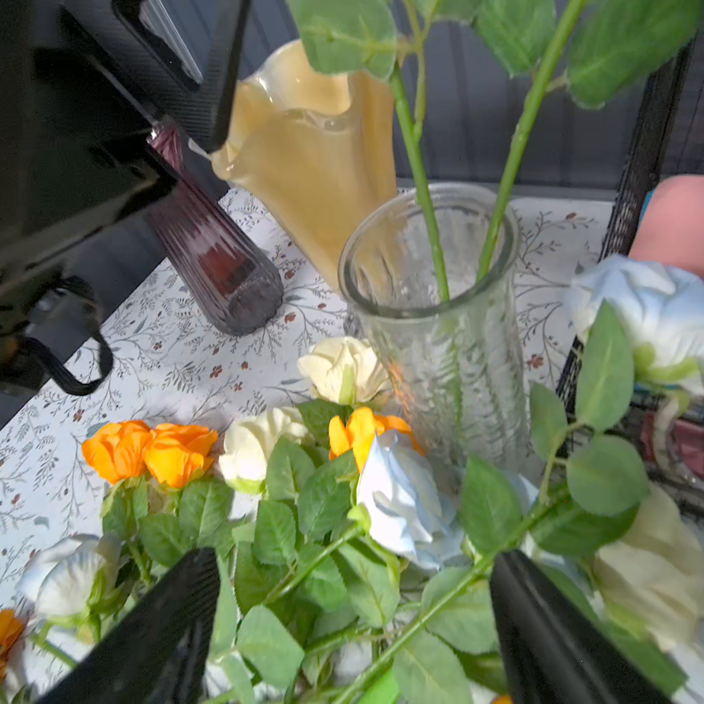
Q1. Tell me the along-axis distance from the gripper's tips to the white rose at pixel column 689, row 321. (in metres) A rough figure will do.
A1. Roughly 0.11 m ahead of the tips.

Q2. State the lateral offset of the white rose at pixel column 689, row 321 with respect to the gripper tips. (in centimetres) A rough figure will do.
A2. It's 16 cm right.

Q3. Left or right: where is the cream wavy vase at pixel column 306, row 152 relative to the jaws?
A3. Easy: left.

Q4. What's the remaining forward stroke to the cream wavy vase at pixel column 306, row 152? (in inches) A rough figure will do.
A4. It's 7 in.

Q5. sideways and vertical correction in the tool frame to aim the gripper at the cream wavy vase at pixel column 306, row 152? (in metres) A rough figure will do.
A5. Go 0.03 m left and 0.08 m up.

